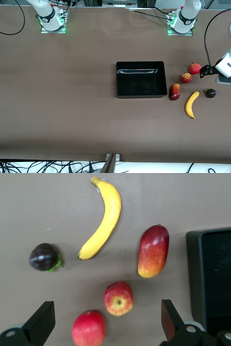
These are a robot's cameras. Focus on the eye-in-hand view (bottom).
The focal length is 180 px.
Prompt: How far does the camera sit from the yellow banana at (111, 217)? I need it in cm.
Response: 39.0 cm.

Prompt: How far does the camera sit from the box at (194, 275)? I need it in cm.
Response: 39.5 cm.

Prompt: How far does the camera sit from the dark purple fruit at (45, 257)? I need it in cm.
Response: 38.4 cm.

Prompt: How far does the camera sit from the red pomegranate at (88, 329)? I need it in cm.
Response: 39.5 cm.

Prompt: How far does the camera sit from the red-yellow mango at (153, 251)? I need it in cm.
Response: 37.8 cm.

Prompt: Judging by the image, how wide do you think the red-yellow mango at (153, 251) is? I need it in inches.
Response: 2.4 in.

